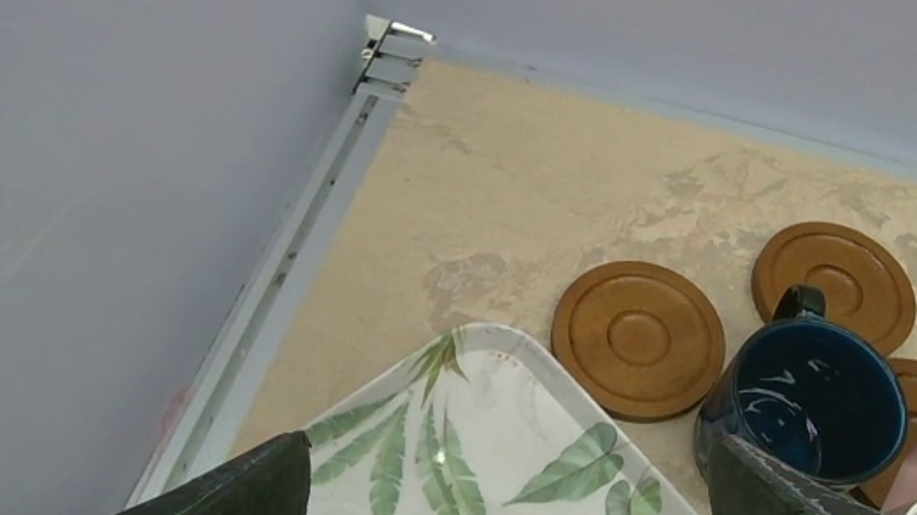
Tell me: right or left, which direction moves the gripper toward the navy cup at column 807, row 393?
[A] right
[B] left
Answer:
A
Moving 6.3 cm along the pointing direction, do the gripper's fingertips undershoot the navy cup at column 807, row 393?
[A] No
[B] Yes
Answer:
B
